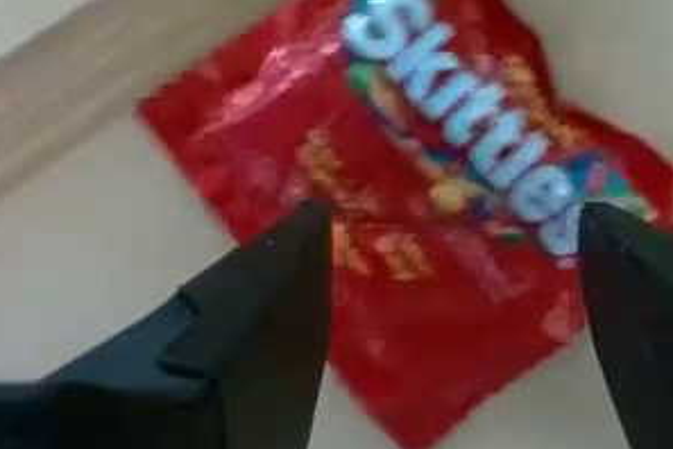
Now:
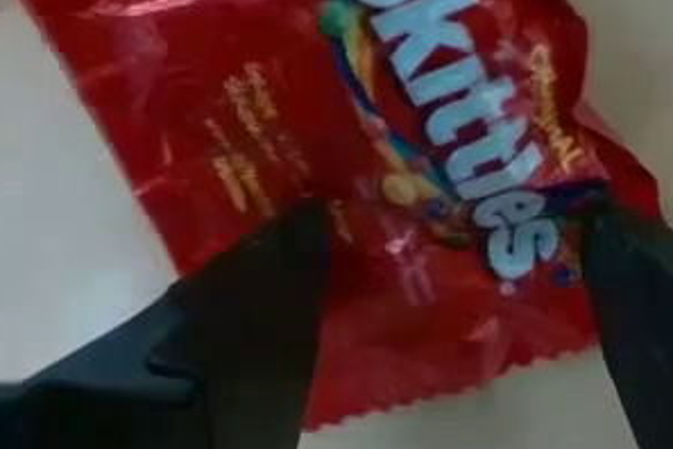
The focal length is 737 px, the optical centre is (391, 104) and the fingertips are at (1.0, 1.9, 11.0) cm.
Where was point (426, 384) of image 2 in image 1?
[507, 375]
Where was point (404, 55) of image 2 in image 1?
[414, 86]
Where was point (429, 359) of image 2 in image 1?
[505, 352]
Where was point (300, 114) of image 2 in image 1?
[355, 157]
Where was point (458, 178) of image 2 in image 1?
[486, 169]
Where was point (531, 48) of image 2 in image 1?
[505, 57]
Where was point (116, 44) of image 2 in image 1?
[219, 151]
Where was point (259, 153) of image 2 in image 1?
[334, 202]
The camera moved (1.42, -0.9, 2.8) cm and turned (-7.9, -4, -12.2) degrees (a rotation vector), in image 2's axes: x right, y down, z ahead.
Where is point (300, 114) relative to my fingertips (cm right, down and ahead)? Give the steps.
Match in image 1: (355, 157)
Lens distortion: small
Without the rotation = (355, 157) rotated by (7.9, 4, 12.2) degrees = (407, 53)
Parallax in x = 407 - 300 = 107 px
Pixels from centre = 407 - 391 = 16 px
Depth = (focal length × move right - pixels from centre × move ahead) / parallax = (737 × 1.42 - 16 × 2.8) / 107 = (1046.54 - 44.8) / 107 = 1001.74 / 107 = 9.4 cm
Right of the camera = (x - centre x) × depth / focal length = (300 - 391) × 9.4 / 737 = -1.2 cm
Down from the camera = (y - centre y) × depth / focal length = (114 - 104) × 9.4 / 737 = 0.1 cm
From the fingertips = (right, down, depth) - fingertips = (-1.2, 0.1, 9.4) - (1.0, 1.9, 11.0) = (-2.2, -1.8, -1.6) cm
If I closed now, would that point be between the fingertips? no
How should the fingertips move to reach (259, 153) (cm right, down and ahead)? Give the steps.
Match in image 1: (334, 202)
Lens distortion: small
Without the rotation = (334, 202) rotated by (7.9, 4, 12.2) degrees = (377, 92)
Parallax in x = 377 - 259 = 118 px
Pixels from centre = 377 - 391 = -14 px
Depth = (focal length × move right - pixels from centre × move ahead) / parallax = (737 × 1.42 - (-14) × 2.8) / 118 = (1046.54 - (-39.2)) / 118 = 1085.74 / 118 = 9.2 cm
Right of the camera = (x - centre x) × depth / focal length = (259 - 391) × 9.2 / 737 = -1.6 cm
Down from the camera = (y - centre y) × depth / focal length = (153 - 104) × 9.2 / 737 = 0.6 cm
From the fingertips = (right, down, depth) - fingertips = (-1.6, 0.6, 9.2) - (1.0, 1.9, 11.0) = (-2.6, -1.3, -1.8) cm
If I closed now, would that point be between the fingertips? no
